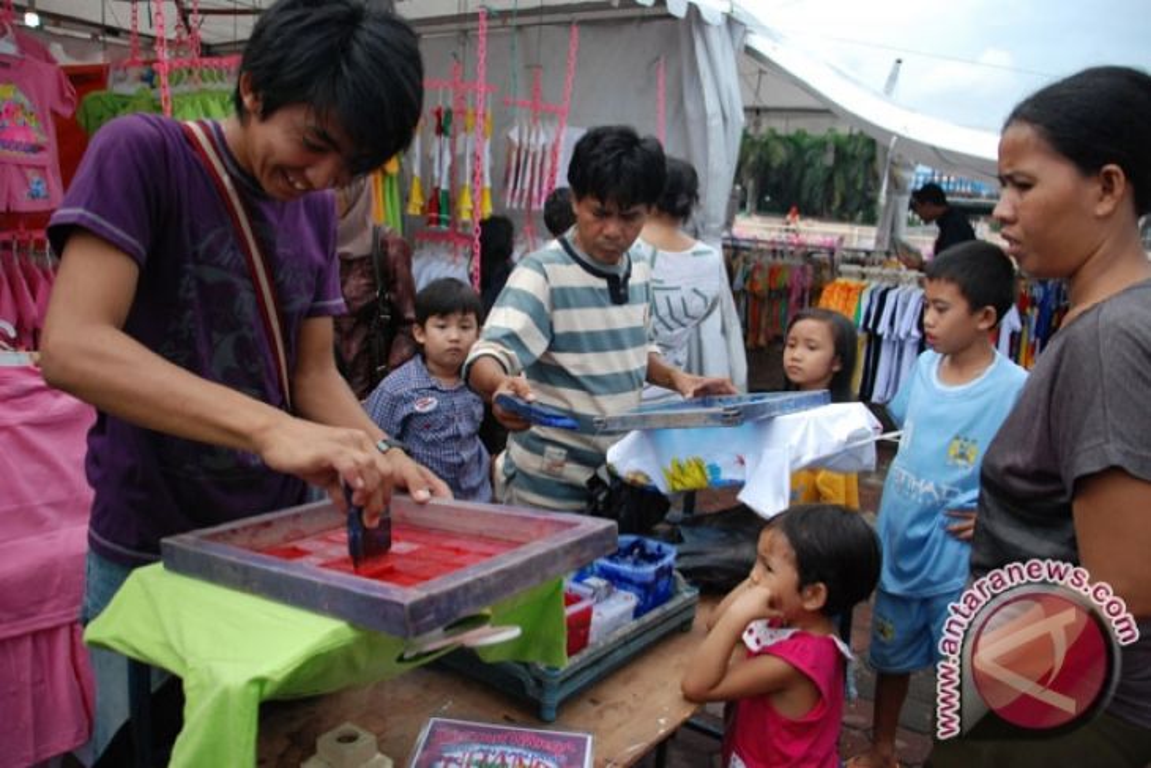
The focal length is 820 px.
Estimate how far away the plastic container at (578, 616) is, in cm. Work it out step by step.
Endpoints: (568, 583), (568, 657)
Physical size ≈ 15.8 cm
Size in the image = 657 - 583 = 74 px
Distance = focal length · physical size / size in the image = 820 · 15.8 / 74 = 175.1 cm
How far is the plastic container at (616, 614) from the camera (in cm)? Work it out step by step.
Endpoints: (589, 631), (637, 598)
Physical size ≈ 13.3 cm
Size in the image = √((637 - 589)² + (631 - 598)²) = 58 px
Distance = focal length · physical size / size in the image = 820 · 13.3 / 58 = 188.0 cm
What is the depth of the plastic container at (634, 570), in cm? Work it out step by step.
Endpoints: (617, 540), (673, 595)
Physical size ≈ 19.6 cm
Size in the image = √((673 - 617)² + (595 - 540)²) = 78 px
Distance = focal length · physical size / size in the image = 820 · 19.6 / 78 = 206.1 cm
